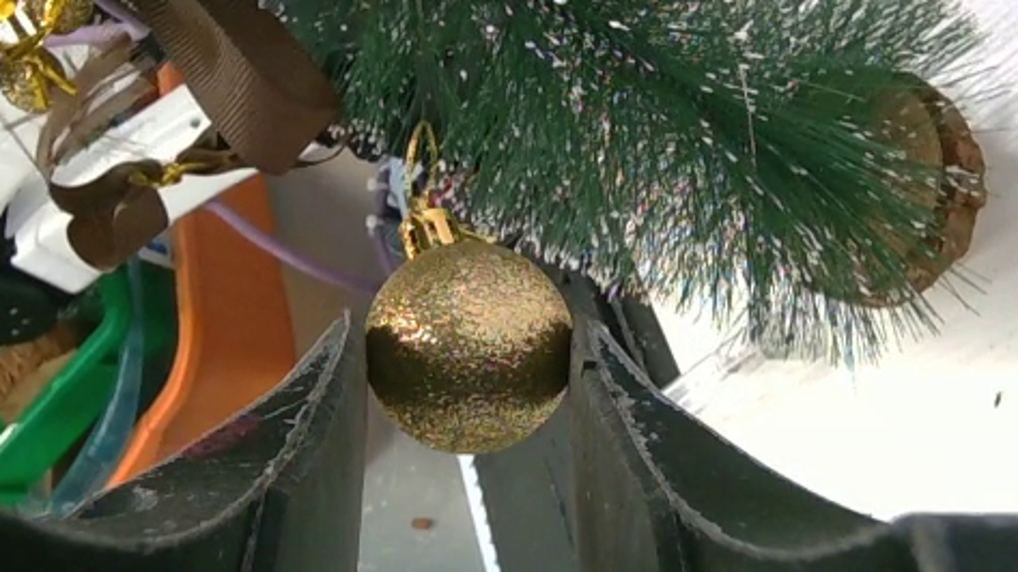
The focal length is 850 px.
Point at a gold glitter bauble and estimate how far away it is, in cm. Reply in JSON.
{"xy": [468, 342], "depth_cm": 13.8}
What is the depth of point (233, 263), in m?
0.628
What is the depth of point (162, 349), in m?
0.586
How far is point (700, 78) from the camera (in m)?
0.204
